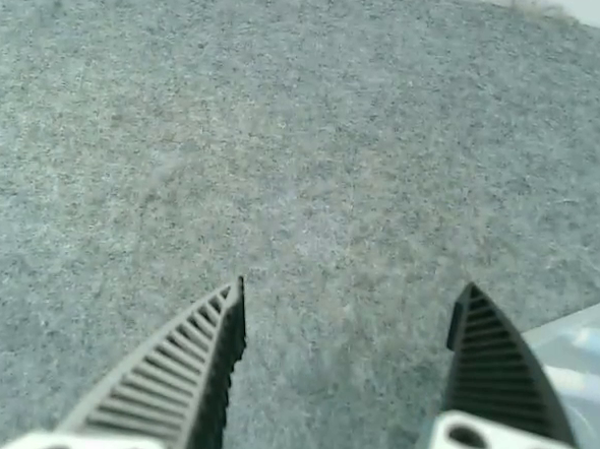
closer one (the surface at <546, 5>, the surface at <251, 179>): surface at <251, 179>
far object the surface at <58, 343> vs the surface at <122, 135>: surface at <122, 135>
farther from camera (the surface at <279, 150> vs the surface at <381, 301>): surface at <279, 150>
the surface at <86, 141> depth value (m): 0.245
